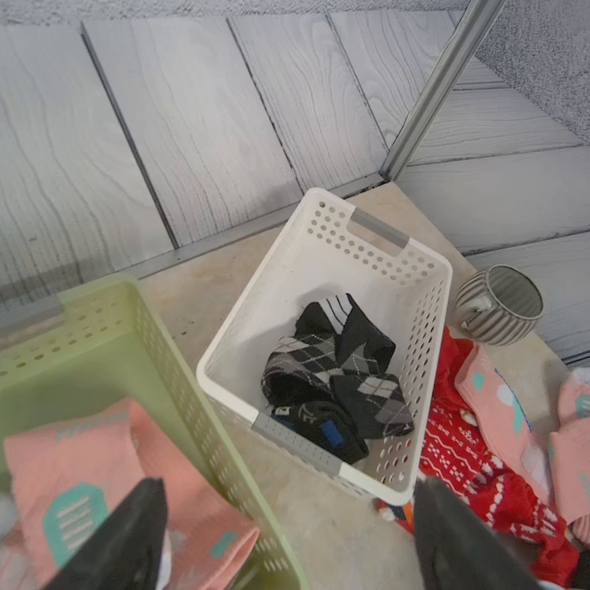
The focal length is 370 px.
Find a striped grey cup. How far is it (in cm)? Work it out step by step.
Location: (489, 296)
Opposite edges: (465, 332), (530, 280)
Span in pixels = √((530 − 465)² + (332 − 280)²) = 83 px
Physical span ≈ 11.6 cm
Depth = focal length × physical span ÷ span in pixels = 370 × 11.6 ÷ 83 = 51.7 cm
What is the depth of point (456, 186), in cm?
62.3
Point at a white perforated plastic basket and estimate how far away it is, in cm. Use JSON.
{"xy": [339, 250], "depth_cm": 50.2}
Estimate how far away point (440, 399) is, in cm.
41.6
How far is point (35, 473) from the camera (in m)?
0.25
